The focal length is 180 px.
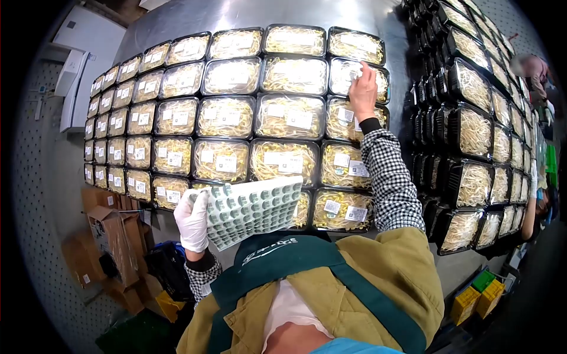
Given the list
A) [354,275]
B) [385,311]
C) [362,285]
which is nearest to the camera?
[385,311]

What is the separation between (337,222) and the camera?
0.489 m

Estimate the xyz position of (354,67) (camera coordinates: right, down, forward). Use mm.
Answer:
(176, -320, 431)

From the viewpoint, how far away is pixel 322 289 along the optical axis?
0.200 m

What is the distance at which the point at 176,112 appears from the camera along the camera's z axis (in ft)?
1.510

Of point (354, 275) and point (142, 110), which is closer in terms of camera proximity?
point (354, 275)

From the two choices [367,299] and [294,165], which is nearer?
[367,299]

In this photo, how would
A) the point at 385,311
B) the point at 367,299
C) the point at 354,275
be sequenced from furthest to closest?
1. the point at 354,275
2. the point at 367,299
3. the point at 385,311

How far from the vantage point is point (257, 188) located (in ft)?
1.029

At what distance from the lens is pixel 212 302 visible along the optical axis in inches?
9.17

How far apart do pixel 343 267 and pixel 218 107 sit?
1.624ft

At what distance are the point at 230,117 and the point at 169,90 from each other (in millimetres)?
272

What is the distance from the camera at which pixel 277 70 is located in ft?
1.448

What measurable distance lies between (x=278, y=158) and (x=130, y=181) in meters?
0.604

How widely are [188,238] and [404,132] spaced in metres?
0.713

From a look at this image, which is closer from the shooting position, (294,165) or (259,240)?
(294,165)

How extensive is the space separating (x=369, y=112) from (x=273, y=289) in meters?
0.424

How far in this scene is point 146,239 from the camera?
4.721 feet

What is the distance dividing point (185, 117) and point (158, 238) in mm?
1916

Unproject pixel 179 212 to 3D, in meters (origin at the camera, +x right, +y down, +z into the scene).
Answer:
(-0.195, 0.057, 0.266)

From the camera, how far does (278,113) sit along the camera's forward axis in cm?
45.0

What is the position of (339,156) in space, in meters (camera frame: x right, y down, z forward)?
(0.122, -0.060, 0.467)

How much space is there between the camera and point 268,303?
209 mm
